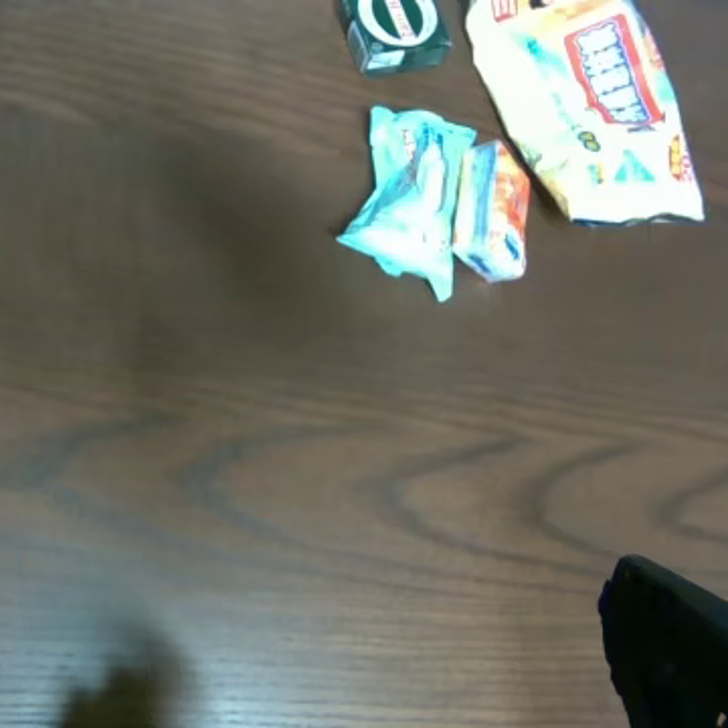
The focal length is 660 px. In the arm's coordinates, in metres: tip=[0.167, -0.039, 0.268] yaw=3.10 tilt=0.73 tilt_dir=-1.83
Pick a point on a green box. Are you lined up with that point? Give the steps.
Green box: at (399, 37)
Spot straight below the gripper: (179, 552)
Error right in the image ≈ 0.128 m
Error up in the image ≈ 0.332 m
Image right, in the arm's axes = (cos(yaw), sin(yaw)) = (cos(3.10), sin(3.10)) = (-0.999, 0.042)
Image up, in the arm's axes = (-sin(yaw), cos(yaw)) = (-0.042, -0.999)
Move = error right × image right + error up × image up = 0.128 × (-0.999, 0.042) + 0.332 × (-0.042, -0.999) = (-0.142, -0.326) m
New position = tip + move = (0.167, -0.039) + (-0.142, -0.326) = (0.025, -0.365) m
Distance to move = √((-0.142)² + (-0.326)²) = 0.356 m
Lined up (within 0.02 m)? 0.356 ≥ 0.02, so no
